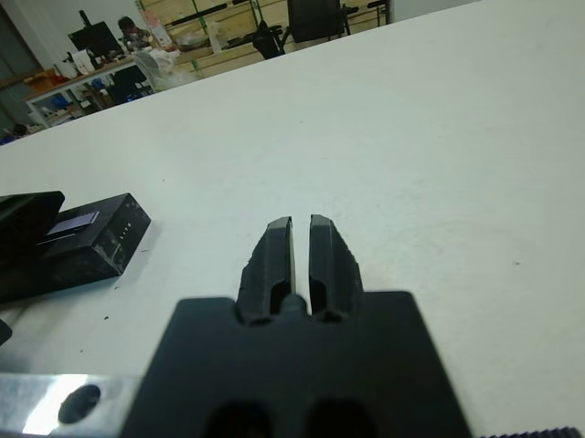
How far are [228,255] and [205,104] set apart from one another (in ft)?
1.198

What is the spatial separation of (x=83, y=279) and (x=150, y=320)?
0.065 meters

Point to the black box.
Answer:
(109, 249)

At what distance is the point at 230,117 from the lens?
34.7 cm

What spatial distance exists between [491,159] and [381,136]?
0.079 meters

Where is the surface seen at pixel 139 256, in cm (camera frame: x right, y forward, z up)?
(-10.4, 17.3, -1.5)

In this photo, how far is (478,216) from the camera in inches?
5.11

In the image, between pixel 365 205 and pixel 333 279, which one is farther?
pixel 365 205

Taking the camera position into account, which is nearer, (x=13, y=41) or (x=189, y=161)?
(x=189, y=161)

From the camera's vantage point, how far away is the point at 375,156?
0.632 feet

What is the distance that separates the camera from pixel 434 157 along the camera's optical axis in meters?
0.174

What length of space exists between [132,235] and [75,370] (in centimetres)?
8.4

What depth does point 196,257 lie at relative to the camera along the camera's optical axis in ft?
0.522

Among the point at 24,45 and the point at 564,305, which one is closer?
the point at 564,305

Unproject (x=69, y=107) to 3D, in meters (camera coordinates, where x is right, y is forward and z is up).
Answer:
(-3.644, 4.174, 1.994)

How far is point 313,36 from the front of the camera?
229.2cm

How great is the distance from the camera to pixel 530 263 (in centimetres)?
10.6

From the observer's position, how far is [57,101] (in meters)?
4.117
